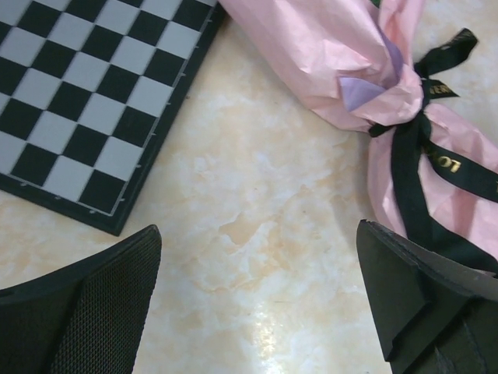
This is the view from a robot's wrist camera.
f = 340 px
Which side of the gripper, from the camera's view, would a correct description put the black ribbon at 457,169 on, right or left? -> right
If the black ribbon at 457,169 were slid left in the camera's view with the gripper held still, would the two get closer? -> yes
